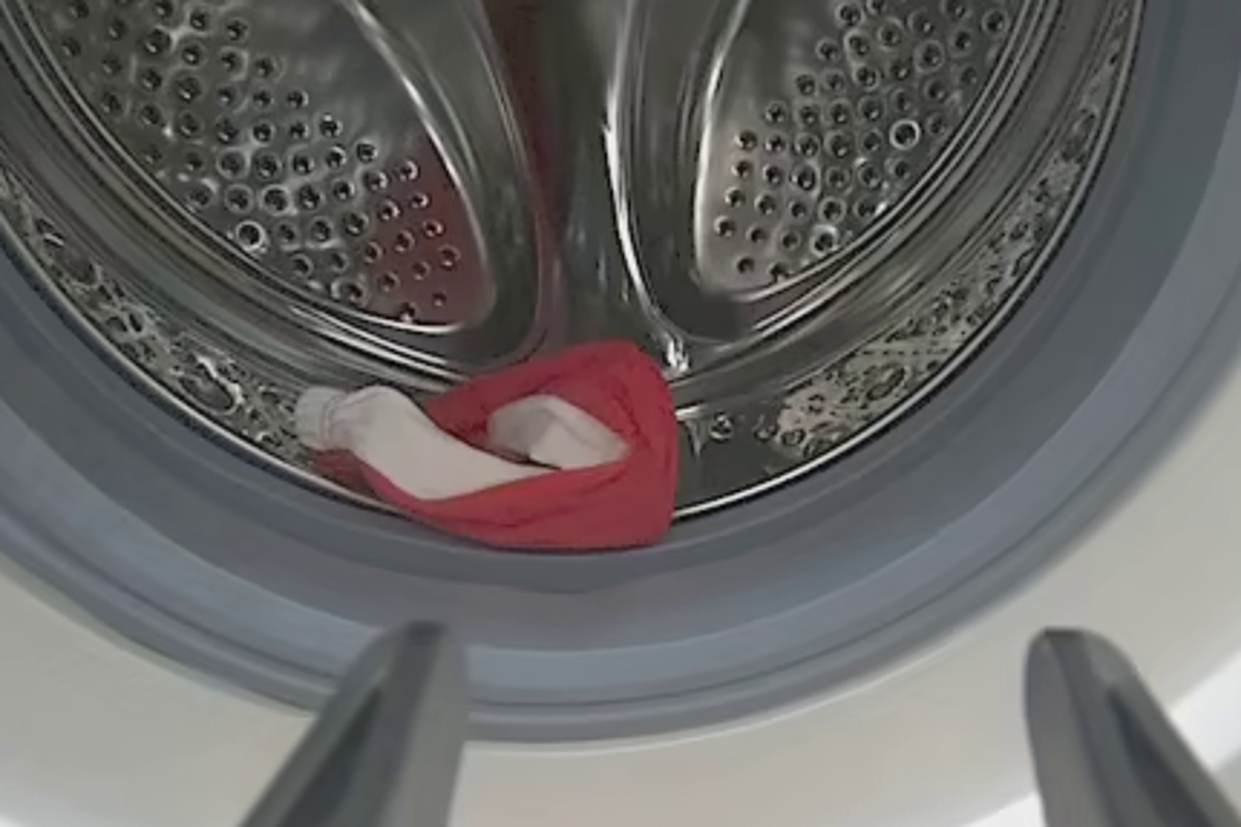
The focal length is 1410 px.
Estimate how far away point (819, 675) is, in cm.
34.5
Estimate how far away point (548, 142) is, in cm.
61.2
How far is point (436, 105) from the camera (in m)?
0.608
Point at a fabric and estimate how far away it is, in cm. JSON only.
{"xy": [531, 459], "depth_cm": 38.7}
